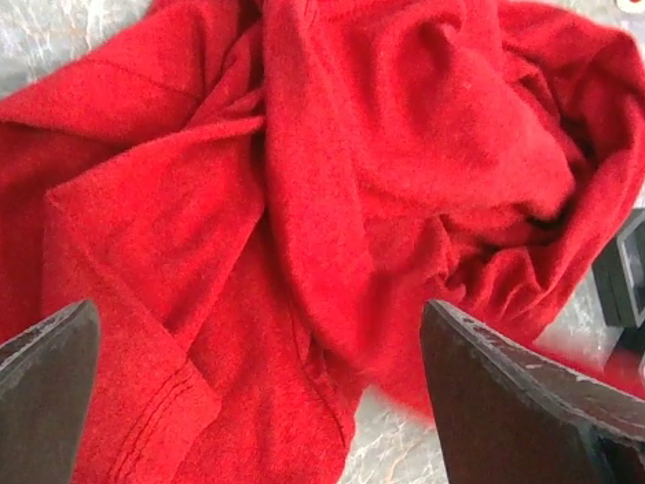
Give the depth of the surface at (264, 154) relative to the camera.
It's about 201 mm away.

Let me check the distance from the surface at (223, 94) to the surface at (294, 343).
Around 93 mm.

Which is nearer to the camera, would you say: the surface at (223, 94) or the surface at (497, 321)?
The surface at (223, 94) is closer to the camera.

